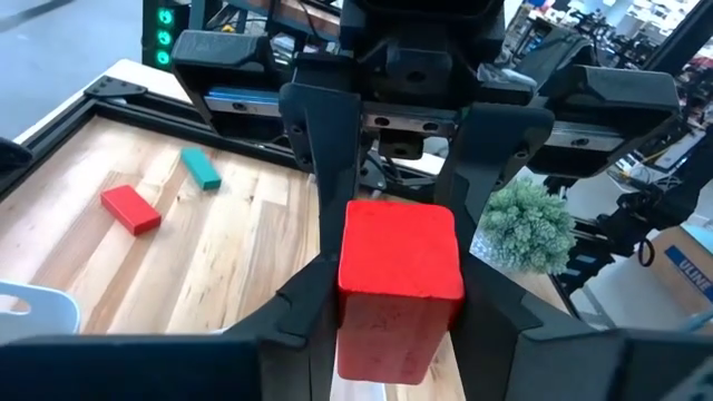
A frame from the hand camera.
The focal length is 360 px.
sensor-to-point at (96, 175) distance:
41.4 cm
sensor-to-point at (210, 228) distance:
41.7 cm
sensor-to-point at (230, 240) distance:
41.7 cm
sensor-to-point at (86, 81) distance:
187.0 cm
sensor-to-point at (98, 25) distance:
233.6 cm
